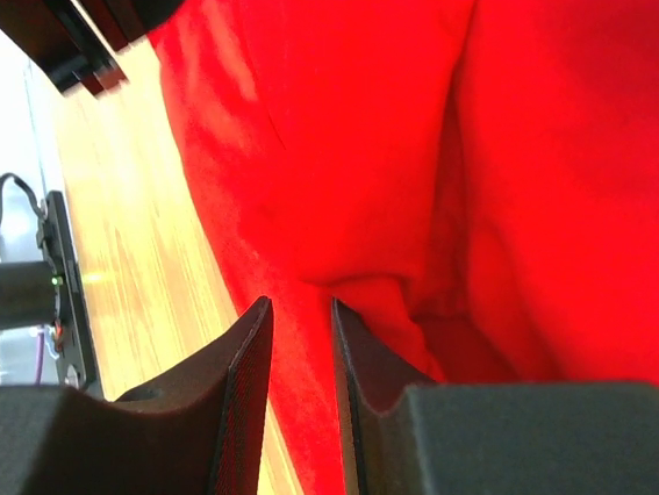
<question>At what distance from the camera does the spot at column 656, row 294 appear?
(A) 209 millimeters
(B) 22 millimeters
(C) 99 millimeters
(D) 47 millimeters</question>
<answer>(C)</answer>
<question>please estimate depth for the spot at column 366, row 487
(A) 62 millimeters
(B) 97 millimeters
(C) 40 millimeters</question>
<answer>(A)</answer>
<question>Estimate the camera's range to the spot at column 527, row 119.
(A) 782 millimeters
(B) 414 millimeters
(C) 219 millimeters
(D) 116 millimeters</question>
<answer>(D)</answer>
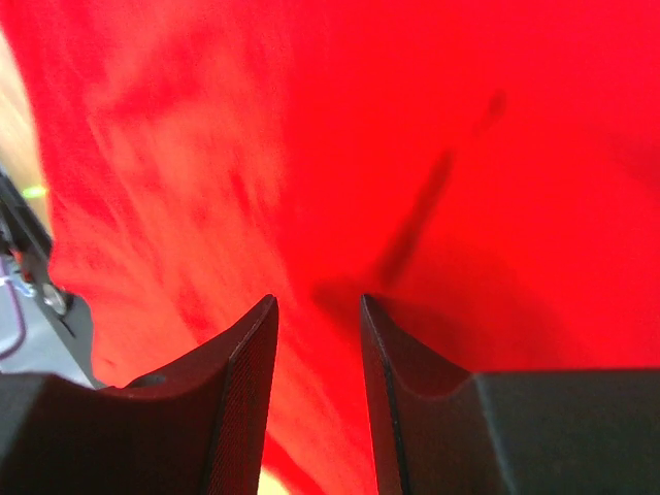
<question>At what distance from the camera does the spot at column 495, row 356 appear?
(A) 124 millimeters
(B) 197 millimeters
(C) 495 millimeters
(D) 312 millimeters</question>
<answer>(A)</answer>
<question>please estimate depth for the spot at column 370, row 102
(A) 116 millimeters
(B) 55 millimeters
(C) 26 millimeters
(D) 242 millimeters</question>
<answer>(A)</answer>
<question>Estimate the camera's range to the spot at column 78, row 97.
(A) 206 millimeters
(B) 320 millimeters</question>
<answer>(A)</answer>
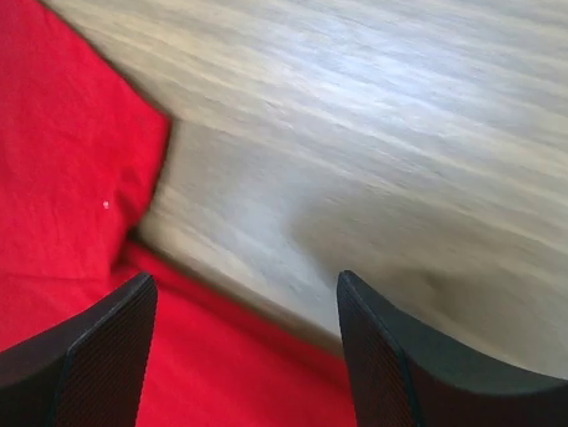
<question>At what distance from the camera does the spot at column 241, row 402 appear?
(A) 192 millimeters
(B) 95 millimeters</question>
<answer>(A)</answer>
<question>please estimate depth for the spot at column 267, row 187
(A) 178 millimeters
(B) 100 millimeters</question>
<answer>(A)</answer>
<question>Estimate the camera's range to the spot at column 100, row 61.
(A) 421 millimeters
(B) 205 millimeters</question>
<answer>(B)</answer>
